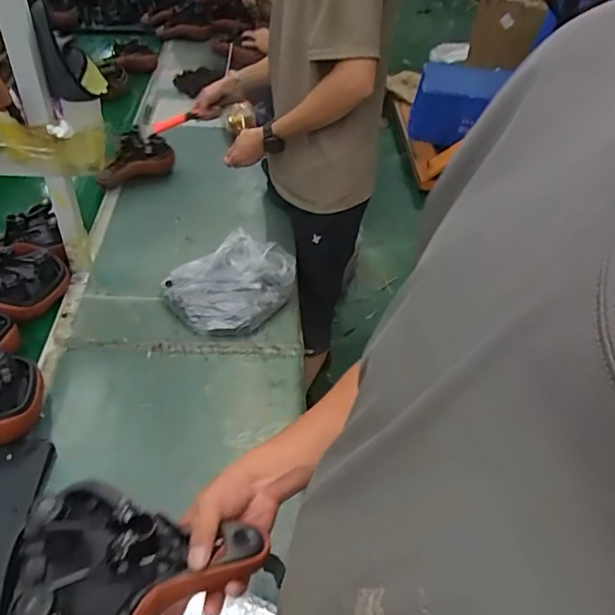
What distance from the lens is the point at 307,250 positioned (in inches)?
48.82

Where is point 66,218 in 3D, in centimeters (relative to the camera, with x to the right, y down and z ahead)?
(-52.7, -19.3, 104.0)

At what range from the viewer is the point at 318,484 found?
351mm

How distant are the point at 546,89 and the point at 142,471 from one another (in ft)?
2.564

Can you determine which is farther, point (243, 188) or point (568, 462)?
point (243, 188)

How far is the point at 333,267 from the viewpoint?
1.327m

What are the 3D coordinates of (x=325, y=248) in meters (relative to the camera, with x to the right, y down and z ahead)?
(0.038, -0.145, 1.258)

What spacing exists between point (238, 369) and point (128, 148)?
780 millimetres

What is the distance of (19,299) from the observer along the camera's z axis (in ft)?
3.252

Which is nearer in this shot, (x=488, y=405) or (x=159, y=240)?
(x=488, y=405)

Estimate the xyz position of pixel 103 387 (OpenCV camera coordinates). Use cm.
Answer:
(-39.7, 15.7, 92.5)

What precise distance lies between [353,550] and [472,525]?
0.100m

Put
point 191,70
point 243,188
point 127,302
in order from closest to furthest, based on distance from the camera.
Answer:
point 127,302, point 243,188, point 191,70

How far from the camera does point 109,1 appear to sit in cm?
233.5

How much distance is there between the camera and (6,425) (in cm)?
77.8

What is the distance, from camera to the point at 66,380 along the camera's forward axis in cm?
92.0

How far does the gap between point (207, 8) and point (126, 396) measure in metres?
2.037

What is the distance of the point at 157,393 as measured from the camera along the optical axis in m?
0.934

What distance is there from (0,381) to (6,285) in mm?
257

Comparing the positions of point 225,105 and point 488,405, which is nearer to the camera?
point 488,405

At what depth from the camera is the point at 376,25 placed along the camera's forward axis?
1.043 metres

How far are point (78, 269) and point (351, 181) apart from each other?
0.665m

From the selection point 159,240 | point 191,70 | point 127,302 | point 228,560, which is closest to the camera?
point 228,560
